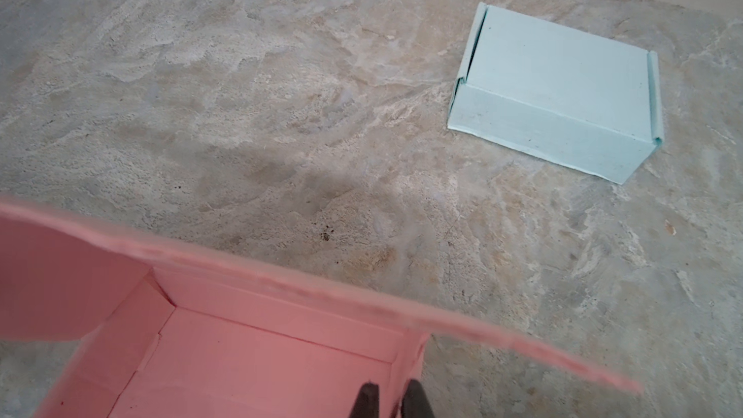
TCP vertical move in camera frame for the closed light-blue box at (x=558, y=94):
up
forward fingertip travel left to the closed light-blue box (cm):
20.9
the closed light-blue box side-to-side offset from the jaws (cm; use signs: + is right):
13.8
